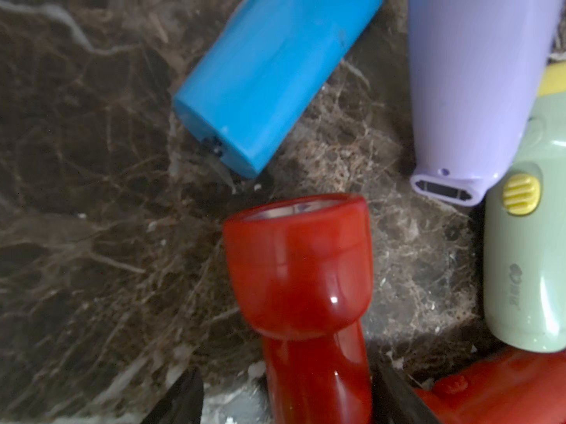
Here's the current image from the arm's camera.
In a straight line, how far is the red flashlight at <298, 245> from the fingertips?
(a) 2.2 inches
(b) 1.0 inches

a

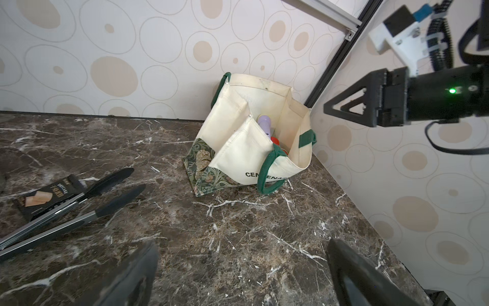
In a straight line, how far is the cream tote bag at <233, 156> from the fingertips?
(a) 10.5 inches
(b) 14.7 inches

a

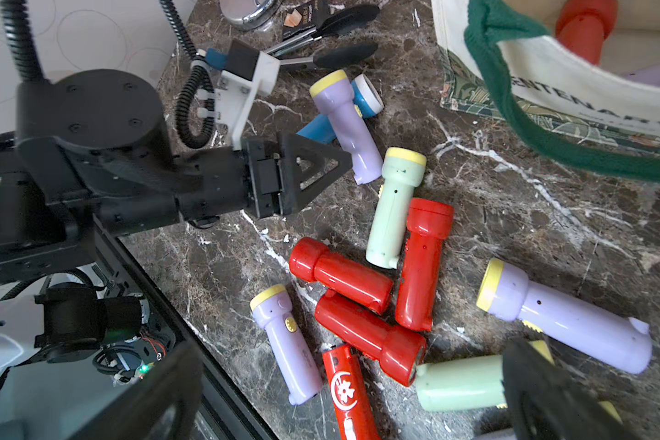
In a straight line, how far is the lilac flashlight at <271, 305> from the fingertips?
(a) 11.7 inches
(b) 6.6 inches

a

